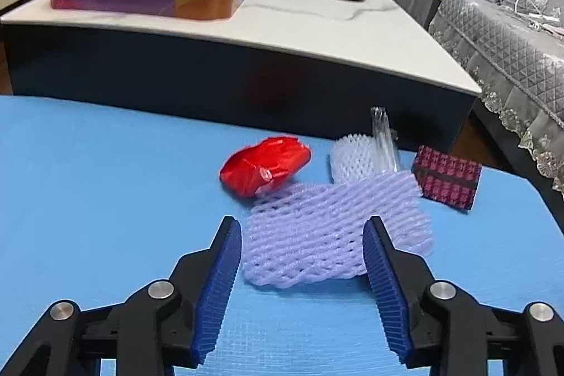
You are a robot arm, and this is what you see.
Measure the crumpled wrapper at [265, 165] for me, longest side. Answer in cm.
8.2 cm
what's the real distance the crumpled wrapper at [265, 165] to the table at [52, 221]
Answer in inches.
7.3 in
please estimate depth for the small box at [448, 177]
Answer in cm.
33.9 cm
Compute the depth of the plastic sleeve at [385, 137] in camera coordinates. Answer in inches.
13.5 in
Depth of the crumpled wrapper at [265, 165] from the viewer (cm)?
27.3 cm
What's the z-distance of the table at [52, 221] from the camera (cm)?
21.5 cm
